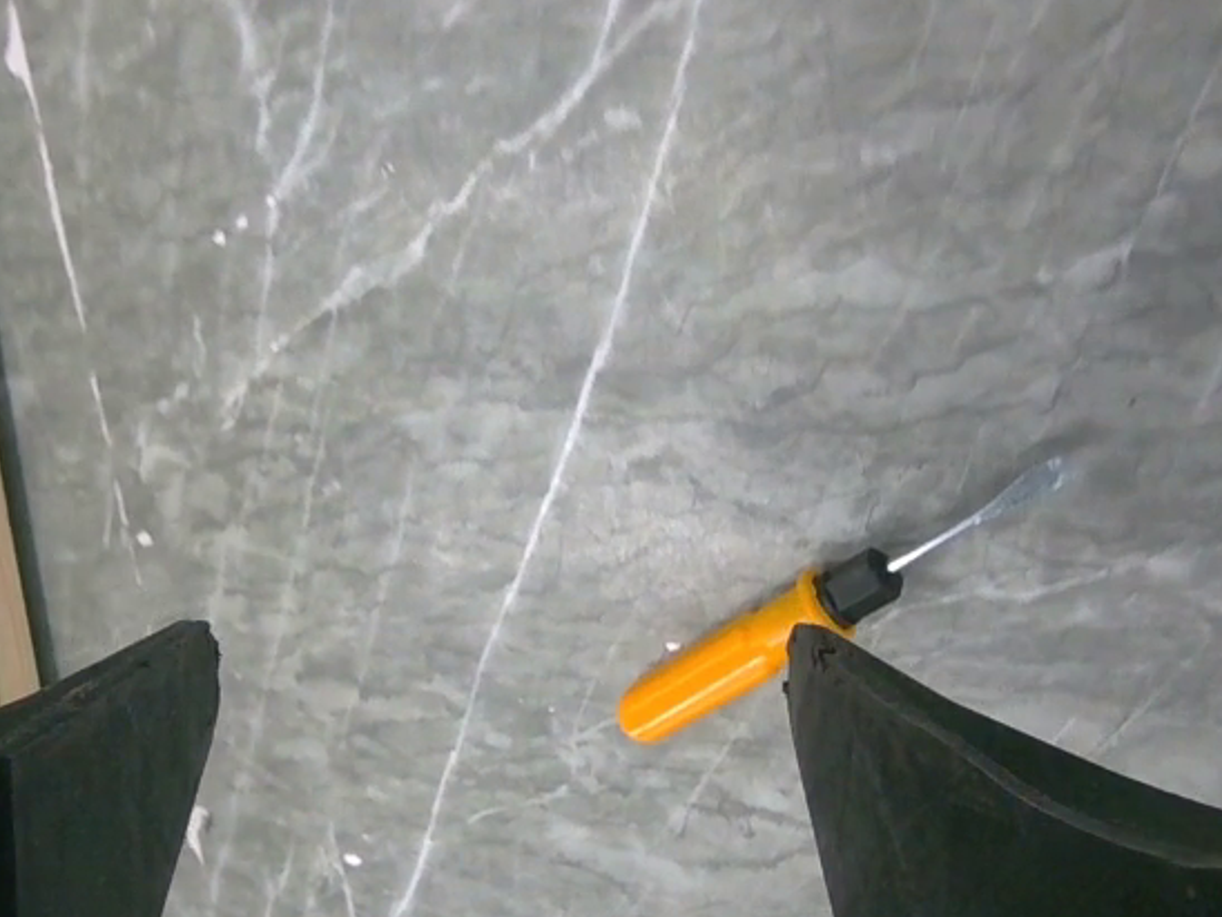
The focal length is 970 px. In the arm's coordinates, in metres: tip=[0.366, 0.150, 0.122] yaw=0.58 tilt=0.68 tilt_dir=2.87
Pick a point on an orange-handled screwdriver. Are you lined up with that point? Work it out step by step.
Orange-handled screwdriver: at (730, 661)
Going straight down, the gripper lands at: (726, 450)
Offset right in the image ≈ 0.009 m
Offset up in the image ≈ -0.050 m
Image right, in the arm's axes = (cos(yaw), sin(yaw)) = (cos(0.58), sin(0.58)) = (0.836, 0.548)
Image up, in the arm's axes = (-sin(yaw), cos(yaw)) = (-0.548, 0.836)
Move = offset right × image right + offset up × image up = 0.009 × (0.836, 0.548) + (-0.050) × (-0.548, 0.836) = (0.035, -0.037) m
Goal = tip + move = (0.366, 0.150) + (0.035, -0.037) = (0.401, 0.113) m
Length of the move = √(0.035² + (-0.037)²) = 0.051 m
Lined up (within 0.02 m)? 0.051 ≥ 0.02, so no
